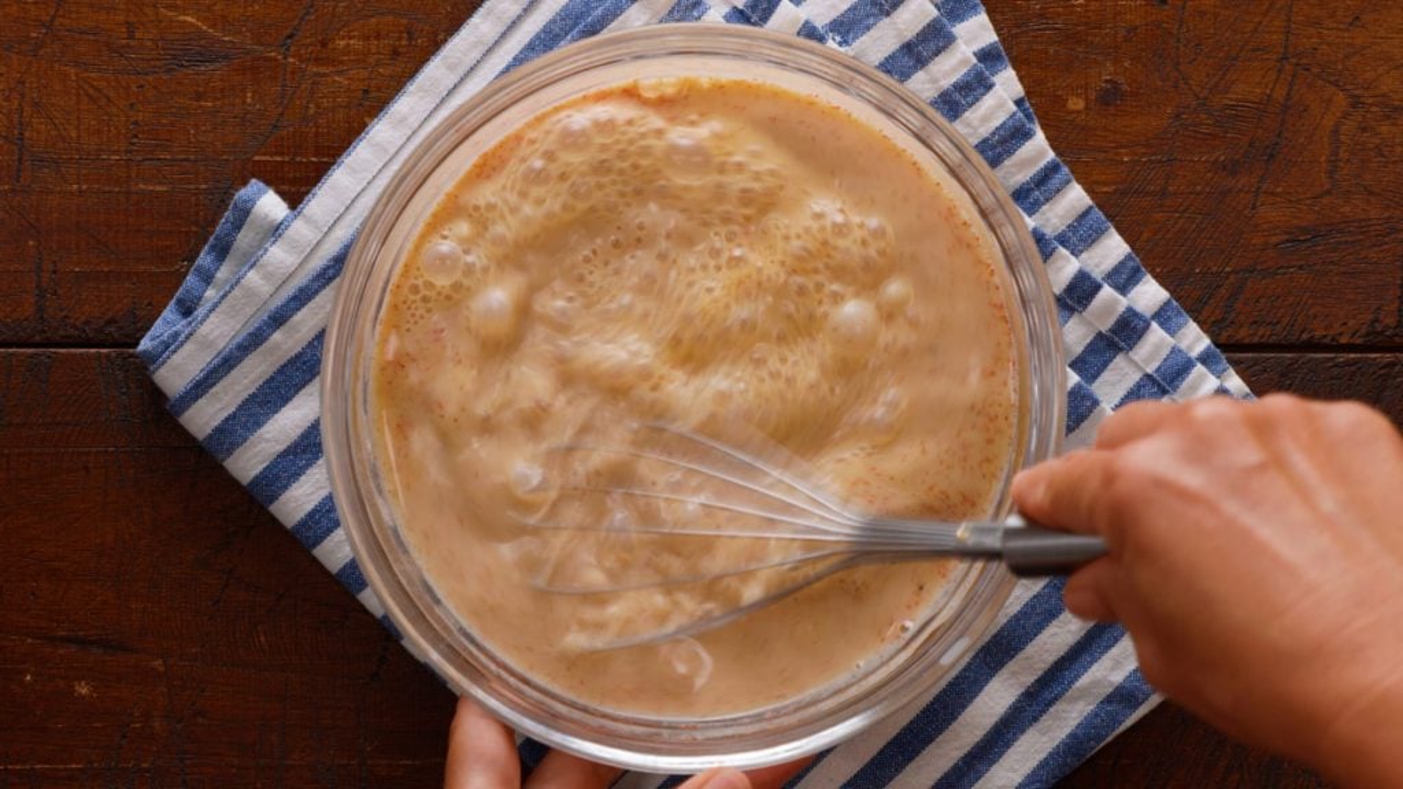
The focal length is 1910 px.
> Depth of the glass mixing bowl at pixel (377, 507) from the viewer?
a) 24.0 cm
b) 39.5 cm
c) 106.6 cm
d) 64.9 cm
d) 64.9 cm
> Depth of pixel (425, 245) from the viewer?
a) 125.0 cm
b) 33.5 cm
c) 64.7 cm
c) 64.7 cm
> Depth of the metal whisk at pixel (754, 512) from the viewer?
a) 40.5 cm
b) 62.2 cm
b) 62.2 cm
